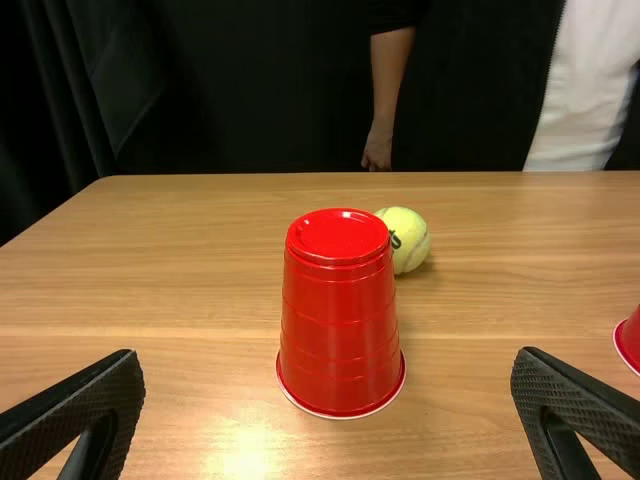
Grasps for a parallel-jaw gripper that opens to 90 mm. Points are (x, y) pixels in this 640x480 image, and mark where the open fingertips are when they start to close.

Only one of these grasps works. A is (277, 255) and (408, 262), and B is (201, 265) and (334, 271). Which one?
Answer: A

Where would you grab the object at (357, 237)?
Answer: [[265, 279], [410, 279]]

